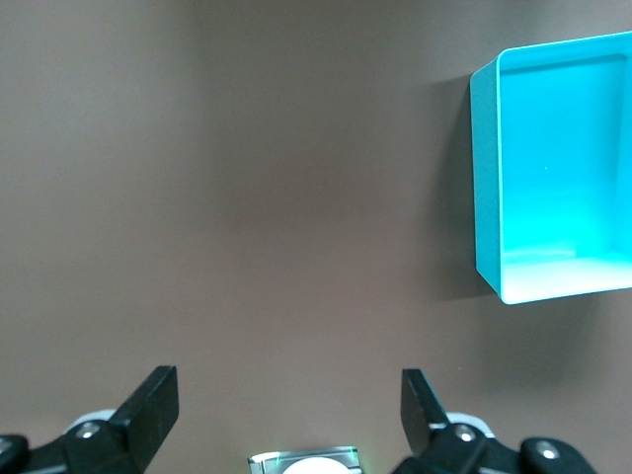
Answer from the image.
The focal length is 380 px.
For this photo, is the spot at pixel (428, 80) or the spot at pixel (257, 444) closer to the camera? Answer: The spot at pixel (428, 80) is closer.
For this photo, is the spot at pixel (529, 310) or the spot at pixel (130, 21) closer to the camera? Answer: The spot at pixel (130, 21) is closer.
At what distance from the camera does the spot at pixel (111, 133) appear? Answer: About 54.0 centimeters from the camera.
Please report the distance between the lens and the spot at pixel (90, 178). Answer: Estimated at 55.5 centimeters.
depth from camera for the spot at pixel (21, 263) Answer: 58.3 centimeters, roughly.
